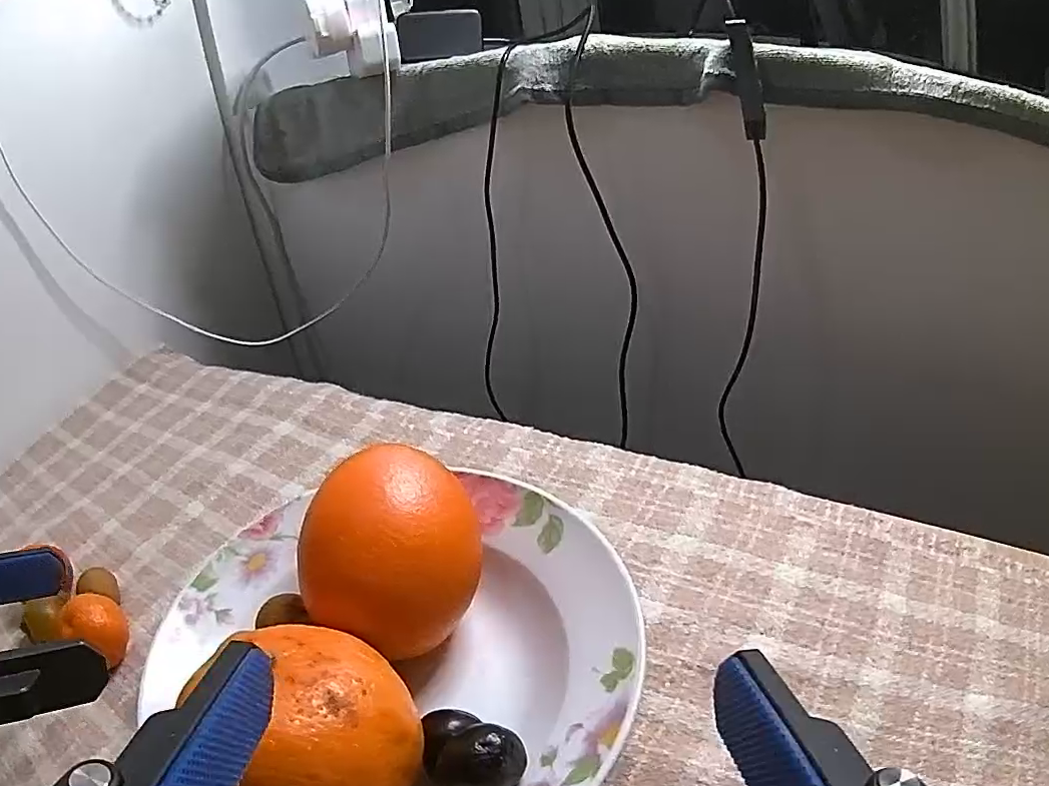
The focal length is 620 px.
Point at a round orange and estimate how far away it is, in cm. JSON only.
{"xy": [387, 552], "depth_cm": 19.1}
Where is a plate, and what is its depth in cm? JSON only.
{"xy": [543, 656], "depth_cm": 20.7}
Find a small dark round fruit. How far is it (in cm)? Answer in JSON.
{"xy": [482, 764], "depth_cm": 15.6}
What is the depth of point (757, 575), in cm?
23.4
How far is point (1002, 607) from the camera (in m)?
0.191
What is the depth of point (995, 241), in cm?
23.1
